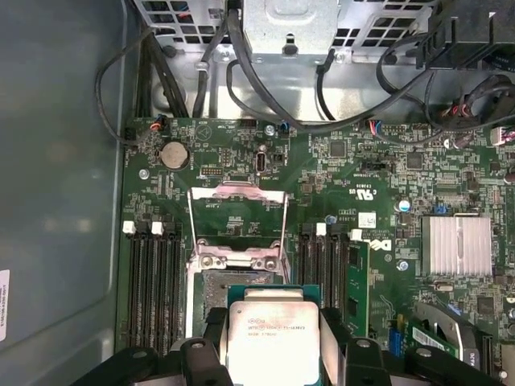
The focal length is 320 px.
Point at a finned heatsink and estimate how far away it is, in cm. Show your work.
Location: (457, 245)
Endpoints: (422, 246), (491, 246)
Size in the image = 491 - 422 = 69 px
Physical size ≈ 4.6 cm
Distance from the camera = focal length * physical size / size in the image = 320 * 4.6 / 69 = 21.3 cm
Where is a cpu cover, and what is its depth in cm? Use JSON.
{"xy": [237, 194], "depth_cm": 24.0}
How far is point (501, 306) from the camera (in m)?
0.231
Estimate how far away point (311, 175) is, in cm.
24.1
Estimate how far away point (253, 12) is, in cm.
16.4
